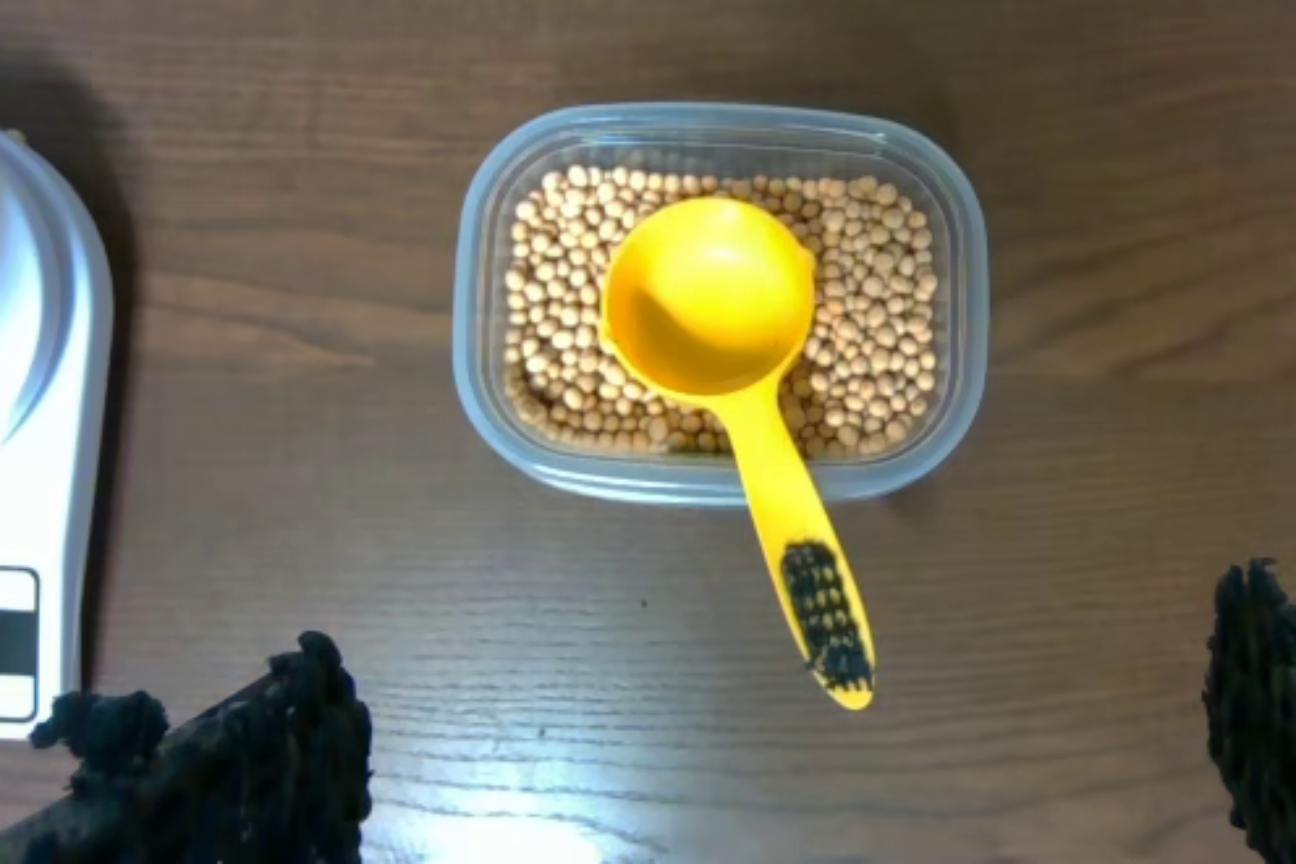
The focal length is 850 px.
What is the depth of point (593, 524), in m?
0.324
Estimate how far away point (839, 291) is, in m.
0.281
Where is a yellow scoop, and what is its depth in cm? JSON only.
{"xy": [705, 318], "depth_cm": 26.9}
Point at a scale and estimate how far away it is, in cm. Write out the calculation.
Location: (14, 407)
Endpoints: (18, 142), (18, 737)
Size in pixels = 737 − 142 = 595 px
True size ≈ 21.2 cm
Depth = focal length × true size ÷ size in pixels = 850 × 21.2 ÷ 595 = 30.3 cm
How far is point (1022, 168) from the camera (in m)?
0.341
